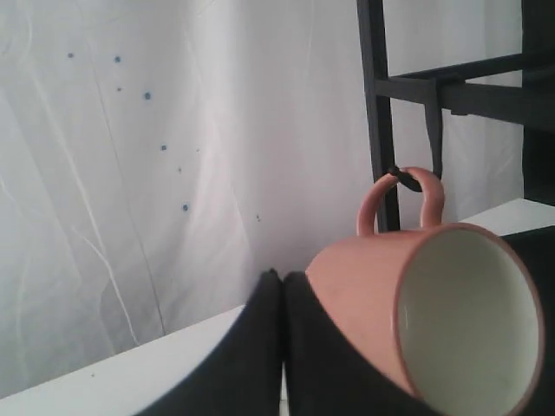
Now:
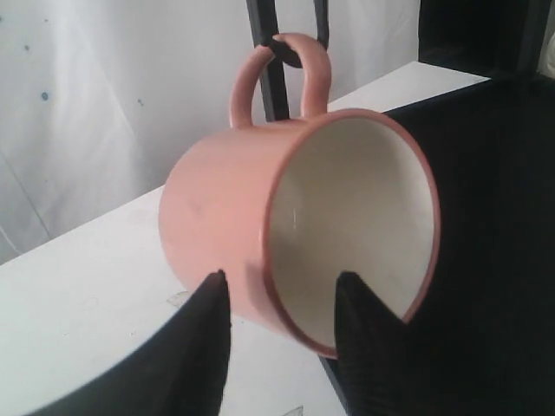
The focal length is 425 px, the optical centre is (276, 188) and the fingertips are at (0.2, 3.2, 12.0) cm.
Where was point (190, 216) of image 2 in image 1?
[329, 298]
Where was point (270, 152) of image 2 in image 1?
[396, 252]
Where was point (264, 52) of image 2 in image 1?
[390, 179]
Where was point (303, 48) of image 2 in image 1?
[423, 178]
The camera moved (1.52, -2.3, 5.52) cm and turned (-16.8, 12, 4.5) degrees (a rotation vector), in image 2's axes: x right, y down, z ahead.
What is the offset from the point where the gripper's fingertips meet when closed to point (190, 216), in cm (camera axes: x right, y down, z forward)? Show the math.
In image 1: (329, 298)
Lens distortion: small
With the camera's turn undone = (329, 298) rotated by (16.8, -12, -4.5) degrees = (242, 170)
Parallax in x = 242 - 190 = 52 px
Pixels from centre = 242 - 276 = -34 px
Depth = (focal length * move right - pixels from centre * move ahead) / parallax = (425 * 1.52 - (-34) * 5.52) / 52 = (646 - (-187.68)) / 52 = 833.68 / 52 = 16.0 cm
Right of the camera = (x - centre x) * depth / focal length = (190 - 276) * 16.0 / 425 = -3.2 cm
Down from the camera = (y - centre y) * depth / focal length = (216 - 188) * 16.0 / 425 = 1.1 cm
From the fingertips = (right, down, depth) - fingertips = (-3.2, 1.1, 16.0) - (0.2, 3.2, 12.0) = (-3.4, -2.1, 4.0) cm
Between the fingers? no
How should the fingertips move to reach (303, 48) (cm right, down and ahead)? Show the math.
In image 1: (423, 178)
Lens distortion: small
With the camera's turn undone = (423, 178) rotated by (16.8, -12, -4.5) degrees = (327, 44)
Parallax in x = 327 - 303 = 24 px
Pixels from centre = 327 - 276 = 51 px
Depth = (focal length * move right - pixels from centre * move ahead) / parallax = (425 * 1.52 - 51 * 5.52) / 24 = (646 - 281.52) / 24 = 364.48 / 24 = 15.2 cm
Right of the camera = (x - centre x) * depth / focal length = (303 - 276) * 15.2 / 425 = 1.0 cm
Down from the camera = (y - centre y) * depth / focal length = (48 - 188) * 15.2 / 425 = -5.0 cm
From the fingertips = (right, down, depth) - fingertips = (1.0, -5.0, 15.2) - (0.2, 3.2, 12.0) = (0.8, -8.2, 3.2) cm
Between the fingers? no
